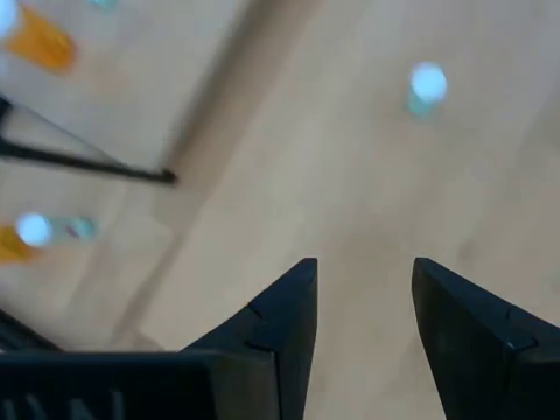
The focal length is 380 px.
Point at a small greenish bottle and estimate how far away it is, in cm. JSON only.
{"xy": [431, 85], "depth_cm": 30.0}
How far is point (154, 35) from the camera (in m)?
0.341
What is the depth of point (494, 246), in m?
0.349
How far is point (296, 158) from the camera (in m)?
0.371
